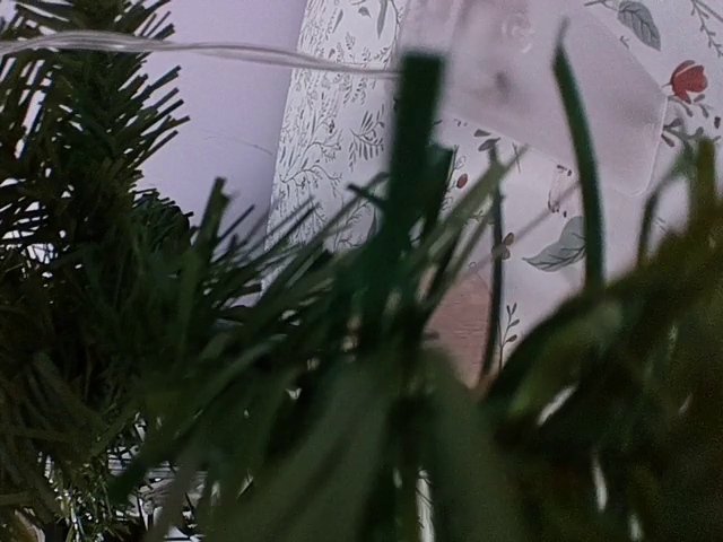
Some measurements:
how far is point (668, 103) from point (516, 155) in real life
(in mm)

63 mm

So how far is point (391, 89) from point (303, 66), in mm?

309 mm

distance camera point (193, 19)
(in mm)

511 mm

